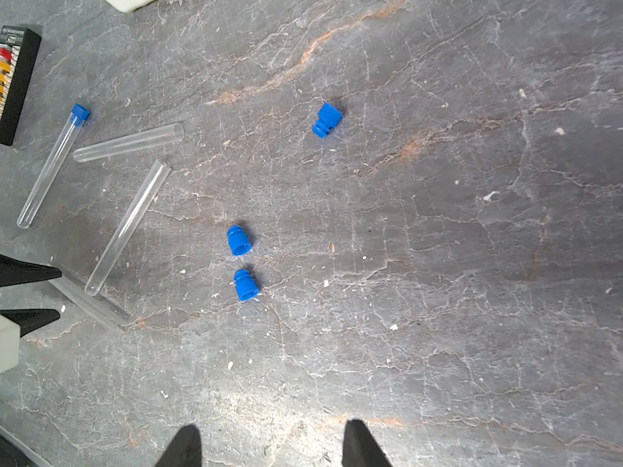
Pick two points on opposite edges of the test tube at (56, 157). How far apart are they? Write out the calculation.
Real size: about 16.7 cm
Opposite edges: (22, 228), (82, 107)
Apparent size = sqrt((82 - 22)^2 + (228 - 107)^2) = 135 px
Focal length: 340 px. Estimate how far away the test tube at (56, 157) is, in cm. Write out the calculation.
Depth = focal length * real size / apparent size = 340 * 16.7 / 135 = 42.1 cm
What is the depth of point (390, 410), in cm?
22.2
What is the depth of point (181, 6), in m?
0.344
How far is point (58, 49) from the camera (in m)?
0.437
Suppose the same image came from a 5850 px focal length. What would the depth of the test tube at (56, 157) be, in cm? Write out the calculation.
Depth = focal length * real size / apparent size = 5850 * 16.7 / 135 = 723.7 cm
